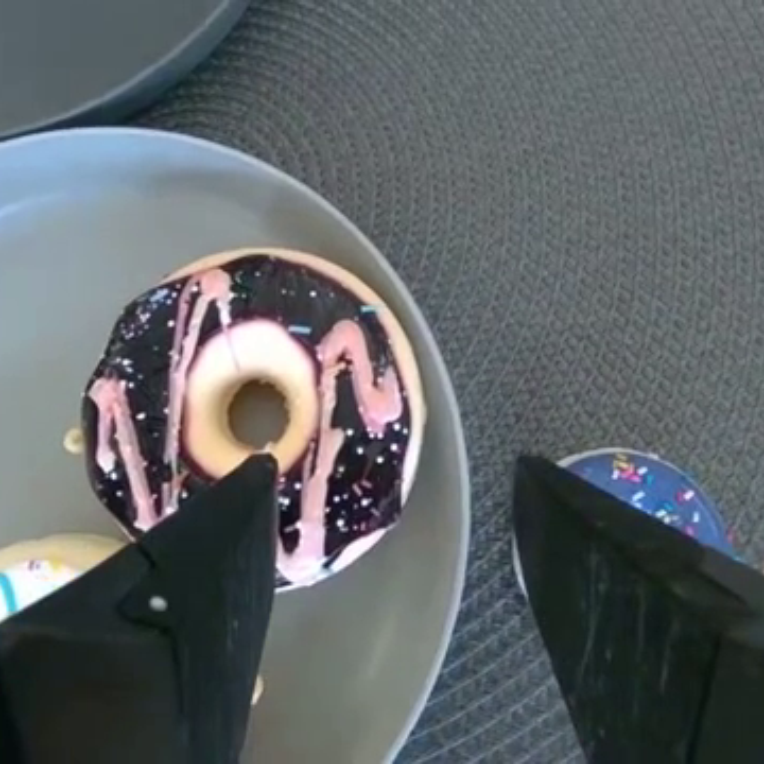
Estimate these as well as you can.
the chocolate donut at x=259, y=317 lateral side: left
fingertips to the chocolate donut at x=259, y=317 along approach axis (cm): 6
